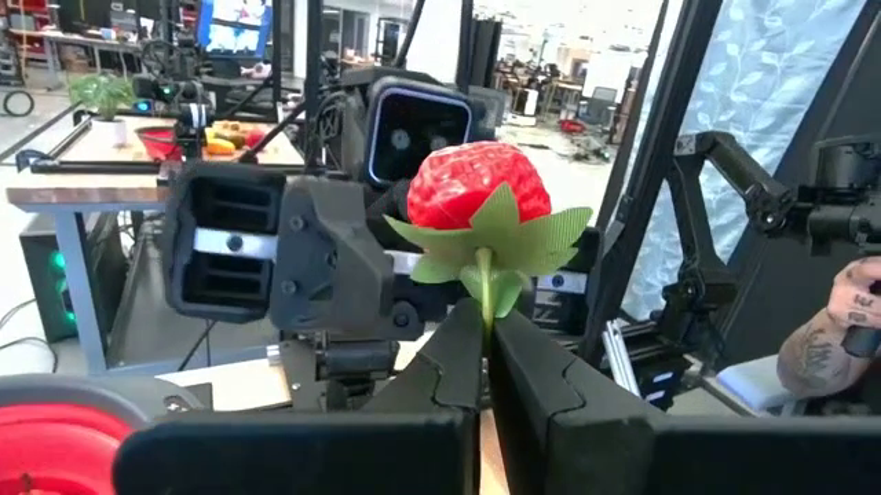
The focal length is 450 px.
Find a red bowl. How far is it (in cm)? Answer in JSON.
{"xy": [157, 136], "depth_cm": 144.4}
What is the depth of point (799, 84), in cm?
180.5
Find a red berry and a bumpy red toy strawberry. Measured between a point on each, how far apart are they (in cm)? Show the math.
Red berry: pixel (463, 171), depth ≈ 9.7 cm
Bumpy red toy strawberry: pixel (493, 239), depth ≈ 9.5 cm
Difference in the image plane ≈ 1.6 cm
Depth difference = 9.7 − 9.5 = 0.2 cm
Straight-line distance = √(difference in the image plane² + depth difference²) = √(1.6² + 0.2²) = 1.6 cm
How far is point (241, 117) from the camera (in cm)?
218.1
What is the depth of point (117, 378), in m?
0.276
